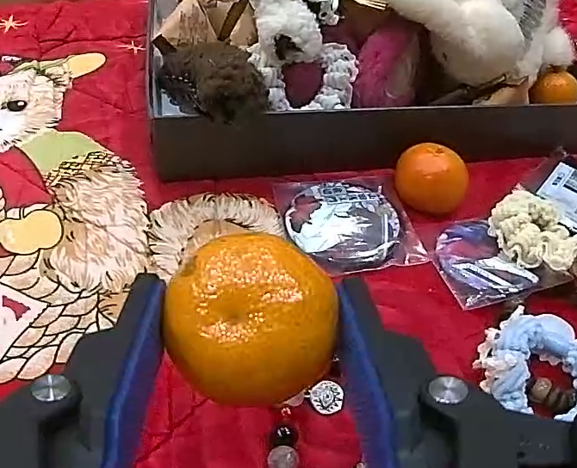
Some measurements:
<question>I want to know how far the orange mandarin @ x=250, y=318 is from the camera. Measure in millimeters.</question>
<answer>106 millimeters</answer>
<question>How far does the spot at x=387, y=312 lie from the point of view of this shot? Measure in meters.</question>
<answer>0.222 meters</answer>
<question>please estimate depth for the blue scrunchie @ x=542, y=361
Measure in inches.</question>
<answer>8.1 inches</answer>
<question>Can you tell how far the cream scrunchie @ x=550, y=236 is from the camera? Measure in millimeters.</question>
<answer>226 millimeters</answer>
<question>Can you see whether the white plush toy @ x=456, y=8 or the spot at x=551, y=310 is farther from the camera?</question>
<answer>The white plush toy @ x=456, y=8</answer>
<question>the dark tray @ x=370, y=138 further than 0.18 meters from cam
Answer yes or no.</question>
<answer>Yes</answer>
